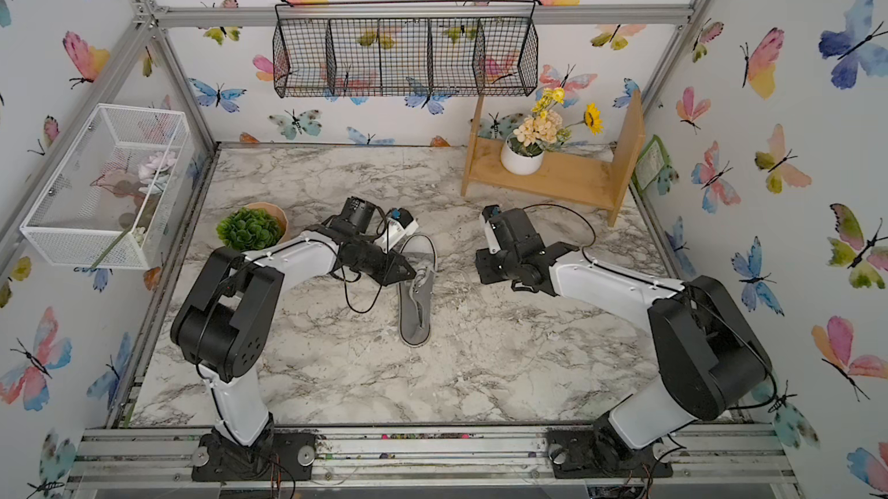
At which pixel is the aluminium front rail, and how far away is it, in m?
(413, 457), 0.763 m
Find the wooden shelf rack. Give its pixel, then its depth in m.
(601, 178), 1.065 m
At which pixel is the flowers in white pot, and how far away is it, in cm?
(524, 151), 102.1 cm
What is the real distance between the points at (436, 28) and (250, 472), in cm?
89.7
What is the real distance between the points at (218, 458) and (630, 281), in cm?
72.0
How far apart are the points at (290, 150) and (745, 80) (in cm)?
105.2
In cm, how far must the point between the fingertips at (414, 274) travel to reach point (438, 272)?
8.9
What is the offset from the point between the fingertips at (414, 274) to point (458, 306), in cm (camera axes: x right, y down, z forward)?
9.5, 7.3, 2.5
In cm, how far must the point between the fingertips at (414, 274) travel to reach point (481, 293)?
16.5
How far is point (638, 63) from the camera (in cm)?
106.1
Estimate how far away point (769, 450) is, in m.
0.768
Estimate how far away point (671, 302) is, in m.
0.478
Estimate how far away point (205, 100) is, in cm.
115.9
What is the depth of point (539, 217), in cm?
108.3
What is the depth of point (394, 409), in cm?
80.6
